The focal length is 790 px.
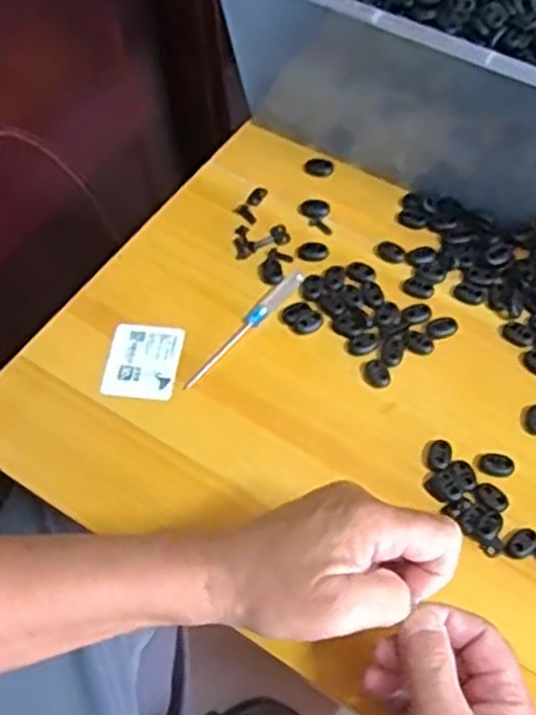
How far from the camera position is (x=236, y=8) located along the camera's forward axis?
0.63 metres

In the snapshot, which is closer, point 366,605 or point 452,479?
point 366,605

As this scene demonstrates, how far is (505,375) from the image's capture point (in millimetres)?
537

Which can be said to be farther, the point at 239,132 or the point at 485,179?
the point at 239,132

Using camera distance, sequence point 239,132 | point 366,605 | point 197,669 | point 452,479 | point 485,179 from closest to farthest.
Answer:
point 366,605 < point 452,479 < point 485,179 < point 239,132 < point 197,669

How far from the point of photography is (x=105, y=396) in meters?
0.54

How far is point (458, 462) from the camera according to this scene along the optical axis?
50.1cm

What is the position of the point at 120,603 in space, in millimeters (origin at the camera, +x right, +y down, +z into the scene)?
(-69, 116, 358)

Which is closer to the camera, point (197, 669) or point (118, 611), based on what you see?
point (118, 611)

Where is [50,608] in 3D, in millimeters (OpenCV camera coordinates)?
(-101, 117, 352)

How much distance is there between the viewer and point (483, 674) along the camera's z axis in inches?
14.45

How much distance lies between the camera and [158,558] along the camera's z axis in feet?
1.20

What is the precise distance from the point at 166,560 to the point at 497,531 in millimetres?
216

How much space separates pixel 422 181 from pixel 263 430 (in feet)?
0.80

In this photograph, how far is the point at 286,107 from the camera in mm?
690

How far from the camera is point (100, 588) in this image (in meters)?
0.35

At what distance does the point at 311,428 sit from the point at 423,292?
0.451 feet

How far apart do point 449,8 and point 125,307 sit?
356mm

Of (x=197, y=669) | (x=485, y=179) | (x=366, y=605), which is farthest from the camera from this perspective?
(x=197, y=669)

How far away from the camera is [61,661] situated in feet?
1.69

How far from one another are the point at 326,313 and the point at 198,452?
13.9 centimetres

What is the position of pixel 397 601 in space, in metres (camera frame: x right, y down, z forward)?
(0.061, 0.116, 0.358)

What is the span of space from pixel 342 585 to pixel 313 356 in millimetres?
231
